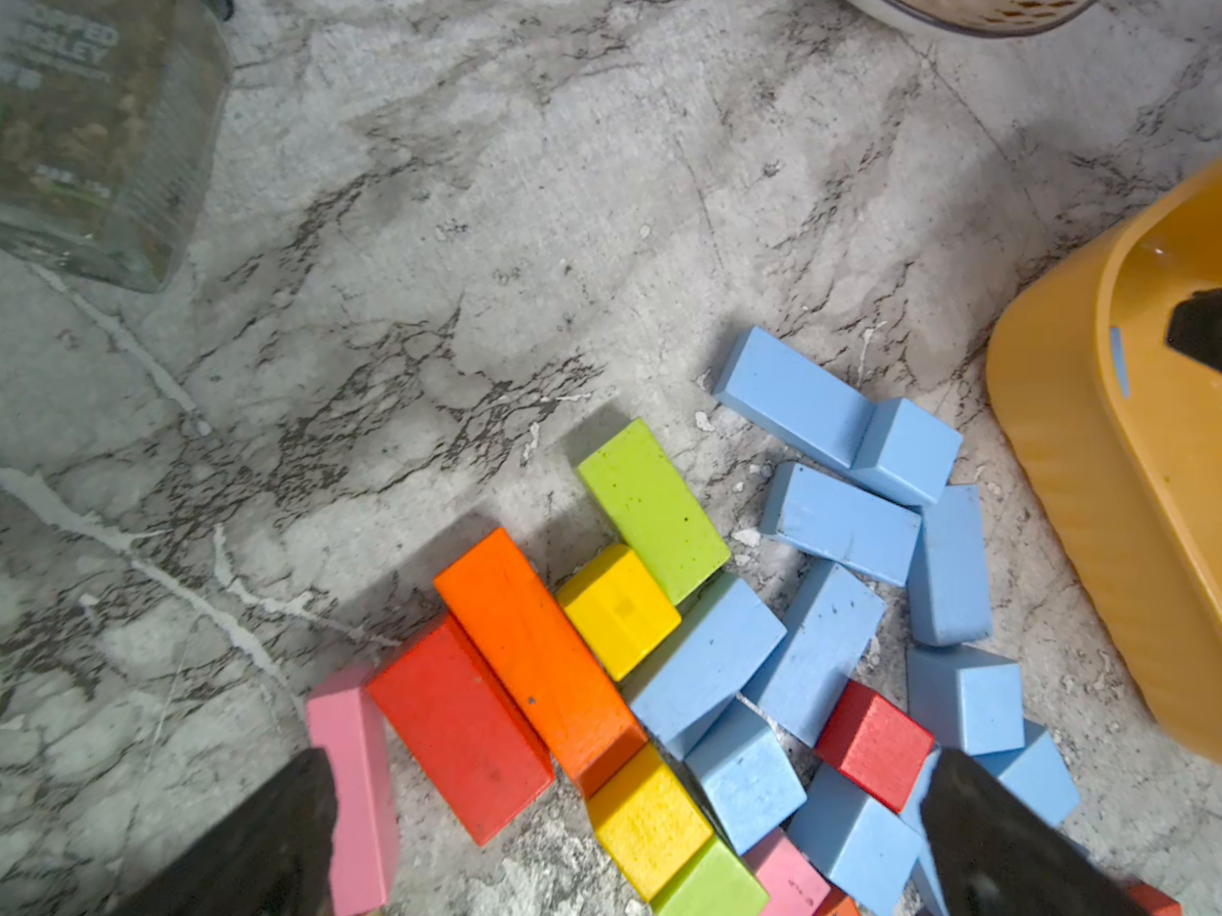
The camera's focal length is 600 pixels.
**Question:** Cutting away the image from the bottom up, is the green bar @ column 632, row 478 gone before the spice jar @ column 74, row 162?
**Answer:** yes

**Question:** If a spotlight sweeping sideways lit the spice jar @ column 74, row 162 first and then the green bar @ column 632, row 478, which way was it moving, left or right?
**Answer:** right

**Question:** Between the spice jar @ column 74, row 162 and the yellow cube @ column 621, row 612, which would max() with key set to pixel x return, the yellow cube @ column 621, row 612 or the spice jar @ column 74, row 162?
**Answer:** the yellow cube

